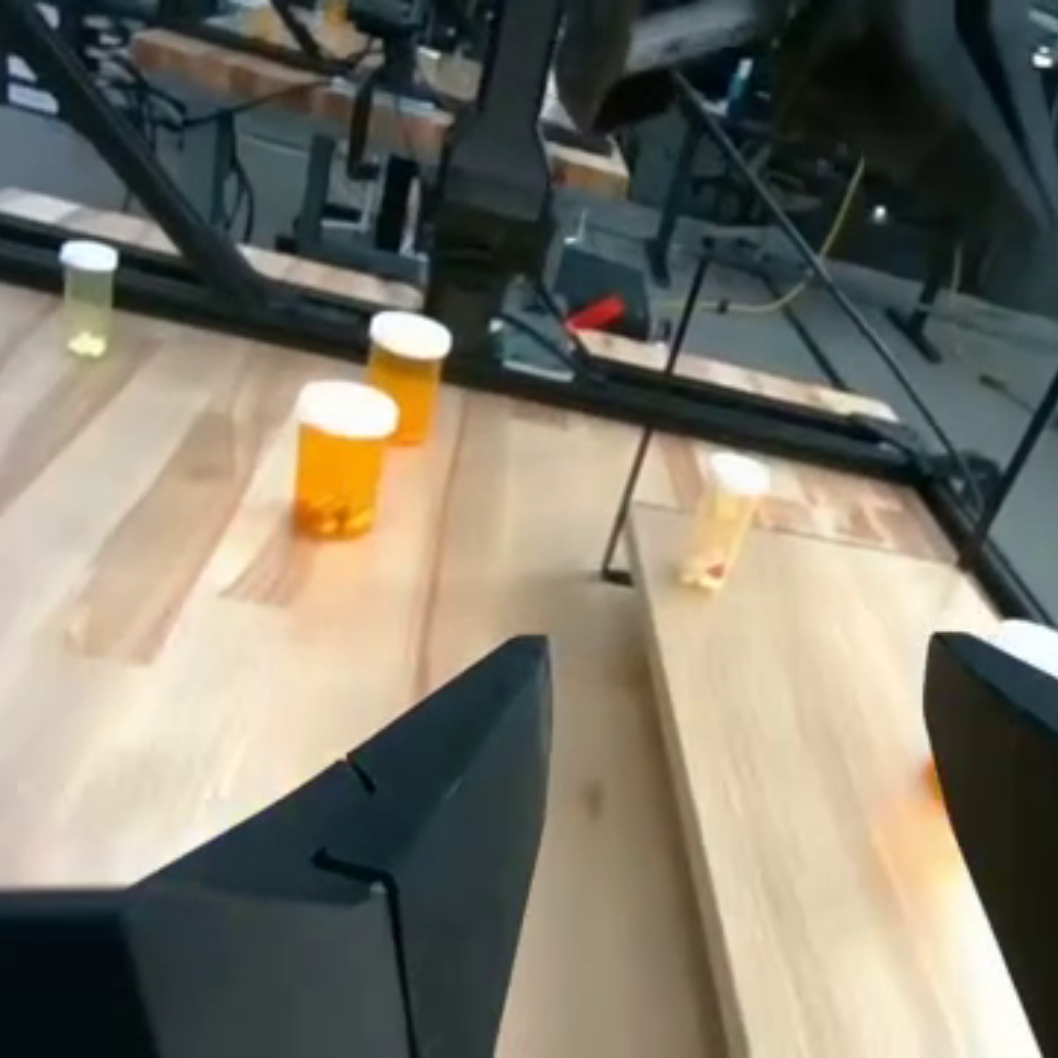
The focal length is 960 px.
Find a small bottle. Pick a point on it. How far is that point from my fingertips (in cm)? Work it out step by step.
Where the fingertips would meet: at (764, 684), depth ≈ 10.9 cm
Small bottle: at (92, 260), depth ≈ 52.9 cm
Ahead = object depth - fingertip depth = 52.9 - 10.9 = 42.0 cm
Right of the fingertips ≈ -33.4 cm
Down from the fingertips ≈ -16.4 cm
Total distance = sqrt(ahead^2 + right^2 + down^2) = sqrt(42.0^2 + (-33.4)^2 + (-16.4)^2) = 56.1 cm
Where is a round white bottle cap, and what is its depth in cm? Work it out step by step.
Position in the image: (404, 333)
Edge pixels: (370, 321), (448, 347)
Size in pixels = sqrt((448 - 370)^2 + (347 - 321)^2) = 82 px
True size ≈ 4.6 cm
Distance from the camera = focal length * true size / size in pixels = 960 * 4.6 / 82 = 53.9 cm
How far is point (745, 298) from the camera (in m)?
4.488
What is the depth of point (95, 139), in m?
0.571
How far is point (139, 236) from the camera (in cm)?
72.1
